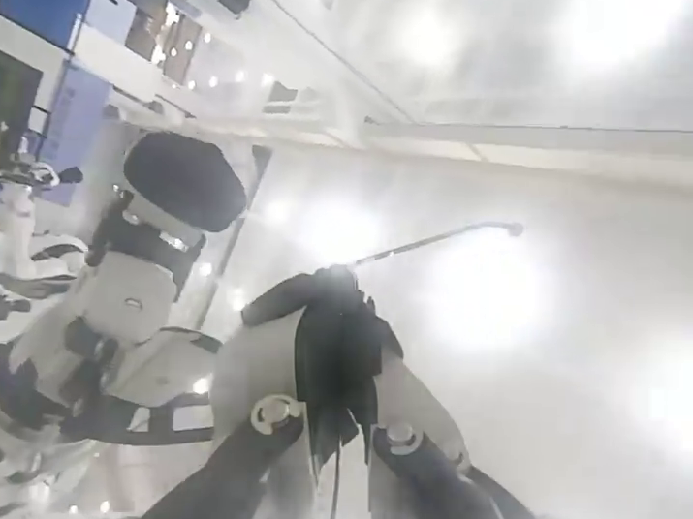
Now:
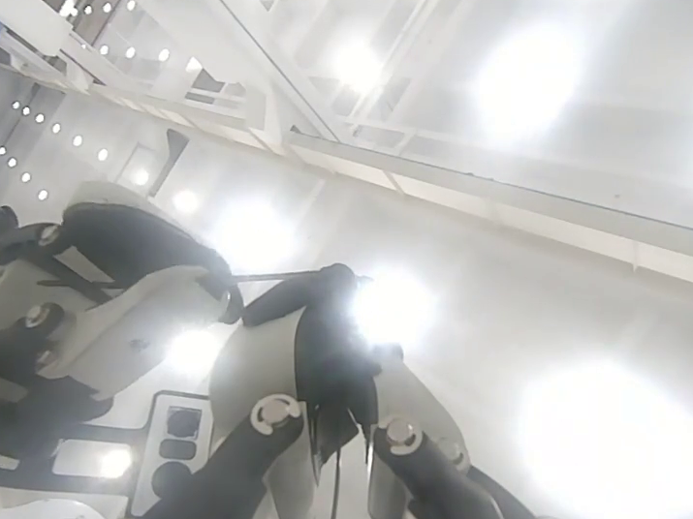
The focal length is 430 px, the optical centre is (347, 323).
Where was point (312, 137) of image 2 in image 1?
[387, 123]
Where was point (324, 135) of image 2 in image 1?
[398, 119]
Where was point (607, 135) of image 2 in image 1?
out of view
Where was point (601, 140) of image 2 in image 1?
out of view
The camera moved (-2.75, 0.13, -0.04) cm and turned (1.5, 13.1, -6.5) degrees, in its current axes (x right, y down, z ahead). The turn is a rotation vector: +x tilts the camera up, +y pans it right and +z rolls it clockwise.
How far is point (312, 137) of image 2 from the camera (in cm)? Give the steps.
In image 1: (387, 123)
Lens distortion: small
With the camera's turn undone = (387, 123) rotated by (-1.5, -13.1, 6.5) degrees = (310, 137)
Shift in x = 310 - 312 = -2 px, too small to triangulate
Depth ≈ 353.6 cm
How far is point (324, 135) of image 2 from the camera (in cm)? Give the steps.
In image 1: (398, 119)
Lens distortion: small
With the camera's turn undone = (398, 119) rotated by (-1.5, -13.1, 6.5) degrees = (321, 135)
Shift in x = 321 - 324 = -3 px, too small to triangulate
Depth ≈ 351.3 cm
